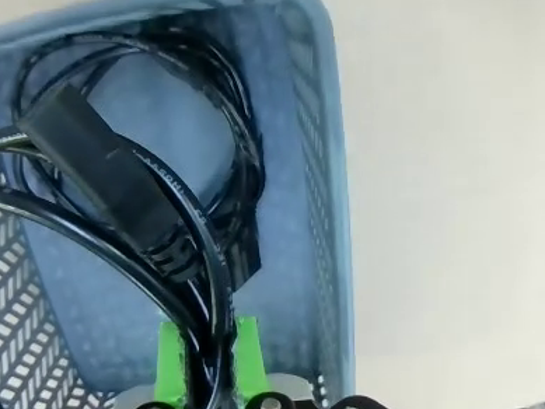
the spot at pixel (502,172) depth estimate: 33 centimeters
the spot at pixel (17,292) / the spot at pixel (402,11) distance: 31 centimeters
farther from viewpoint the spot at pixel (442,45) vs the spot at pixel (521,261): the spot at pixel (521,261)
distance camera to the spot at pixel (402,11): 29 centimeters
